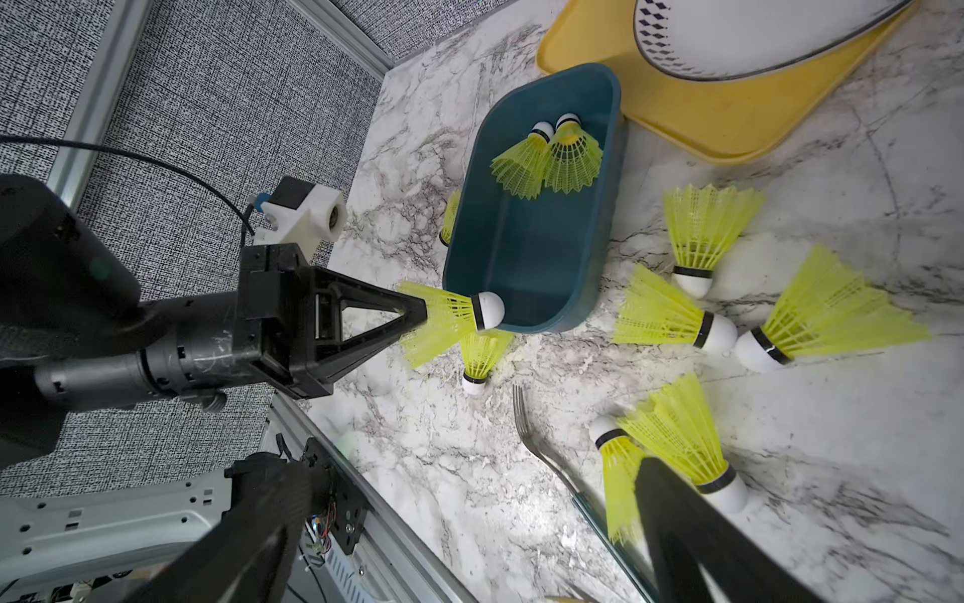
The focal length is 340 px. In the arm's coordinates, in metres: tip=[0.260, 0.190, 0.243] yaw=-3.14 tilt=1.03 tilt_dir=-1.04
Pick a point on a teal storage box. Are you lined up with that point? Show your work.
Teal storage box: pixel (527, 249)
Where the gripper would land if lowered straight down: (664, 456)
Gap right in the image ≈ -0.105 m
Gap up in the image ≈ 0.198 m
Image right, in the arm's axes = (cos(yaw), sin(yaw)) = (cos(-3.14), sin(-3.14)) = (-1.000, -0.002)
Image up, in the arm's axes = (-sin(yaw), cos(yaw)) = (0.002, -1.000)
Move = gap right × image right + gap up × image up = -0.105 × (-1.000, -0.002) + 0.198 × (0.002, -1.000) = (0.105, -0.198) m
Target = tip + move = (0.260, 0.190) + (0.105, -0.198) = (0.365, -0.008) m
Length of the move = √(0.105² + (-0.198)²) = 0.224 m
Lined up (within 0.02 m)? 0.224 ≥ 0.02, so no
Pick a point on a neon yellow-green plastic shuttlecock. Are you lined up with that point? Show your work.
Neon yellow-green plastic shuttlecock: pixel (574, 164)
Where the gripper would land if lowered straight down: (664, 456)
Gap right in the image ≈ -0.033 m
Gap up in the image ≈ 0.261 m
Image right, in the arm's axes = (cos(yaw), sin(yaw)) = (cos(-3.14), sin(-3.14)) = (-1.000, -0.002)
Image up, in the arm's axes = (-sin(yaw), cos(yaw)) = (0.002, -1.000)
Move = gap right × image right + gap up × image up = -0.033 × (-1.000, -0.002) + 0.261 × (0.002, -1.000) = (0.034, -0.261) m
Target = tip + move = (0.260, 0.190) + (0.034, -0.261) = (0.294, -0.071) m
Length of the move = √(0.034² + (-0.261)²) = 0.263 m
Lined up (within 0.02 m)? 0.263 ≥ 0.02, so no
